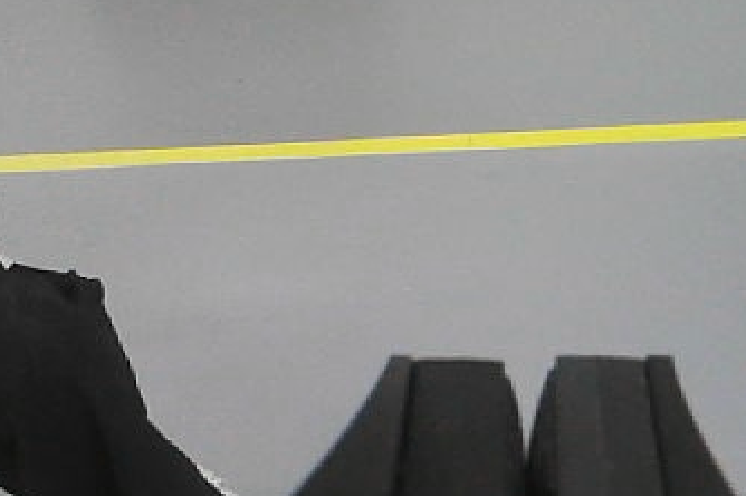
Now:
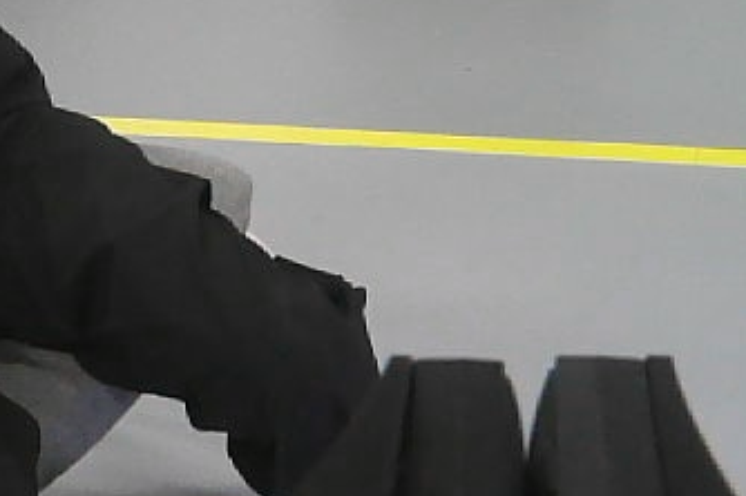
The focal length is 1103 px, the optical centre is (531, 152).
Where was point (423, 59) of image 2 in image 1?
[193, 74]
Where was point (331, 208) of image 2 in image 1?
[103, 230]
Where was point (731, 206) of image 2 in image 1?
[503, 184]
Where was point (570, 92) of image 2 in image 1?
[344, 93]
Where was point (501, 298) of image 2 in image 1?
[283, 296]
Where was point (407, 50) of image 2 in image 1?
[176, 67]
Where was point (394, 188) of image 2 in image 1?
[168, 204]
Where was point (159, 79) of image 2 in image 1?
out of view
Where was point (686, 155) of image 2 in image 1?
[459, 141]
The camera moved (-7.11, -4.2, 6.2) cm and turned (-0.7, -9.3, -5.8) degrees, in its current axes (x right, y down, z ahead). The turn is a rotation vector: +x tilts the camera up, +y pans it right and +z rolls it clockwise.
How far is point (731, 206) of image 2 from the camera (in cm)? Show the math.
Same point in image 1: (503, 184)
Lens distortion: small
Without the rotation = (503, 184) rotated by (0.7, 9.3, 5.8) degrees = (680, 177)
Disparity in x = 680 - 731 = -51 px
Pixels from centre = 680 - 531 = 149 px
Depth = (focal length * move right - pixels from centre * move ahead) / disparity = (1103 * (-7.11) - 149 * 6.2) / (-51) = (-7842.33 - 923.8) / (-51) = -8766.13 / (-51) = 171.9 cm
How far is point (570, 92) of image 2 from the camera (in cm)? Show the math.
Same point in image 1: (344, 93)
Lens distortion: small
Without the rotation = (344, 93) rotated by (0.7, 9.3, 5.8) degrees = (532, 71)
Disparity in x = 532 - 570 = -38 px
Pixels from centre = 532 - 531 = 1 px
Depth = (focal length * move right - pixels from centre * move ahead) / disparity = (1103 * (-7.11) - 1 * 6.2) / (-38) = (-7842.33 - 6.2) / (-38) = -7848.53 / (-38) = 206.5 cm
